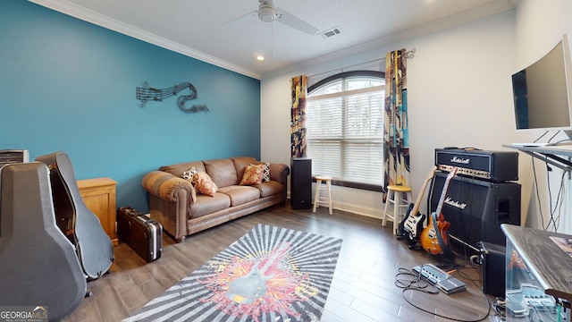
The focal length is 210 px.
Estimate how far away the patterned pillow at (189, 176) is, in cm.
316.4
